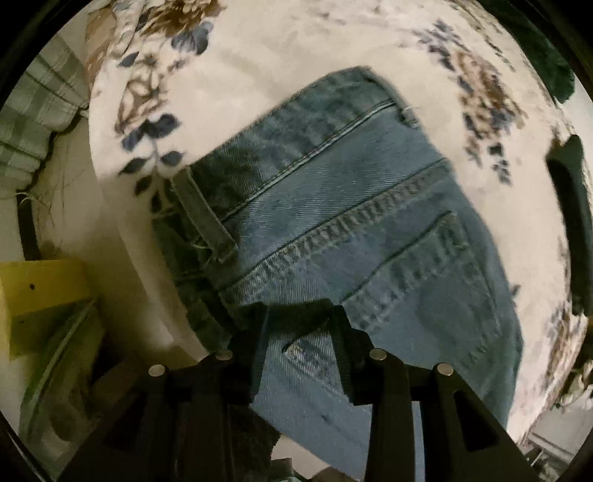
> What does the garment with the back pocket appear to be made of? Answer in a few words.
Blue denim fabric
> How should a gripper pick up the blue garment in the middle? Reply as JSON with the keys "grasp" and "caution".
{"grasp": "pinch a fold of the fabric firmly and lift slowly", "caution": "avoid catching the cloth underneath"}
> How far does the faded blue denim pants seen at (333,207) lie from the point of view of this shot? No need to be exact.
124 mm
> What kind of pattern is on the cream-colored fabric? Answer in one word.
Floral
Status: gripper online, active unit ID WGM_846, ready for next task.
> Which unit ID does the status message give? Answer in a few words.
WGM_846
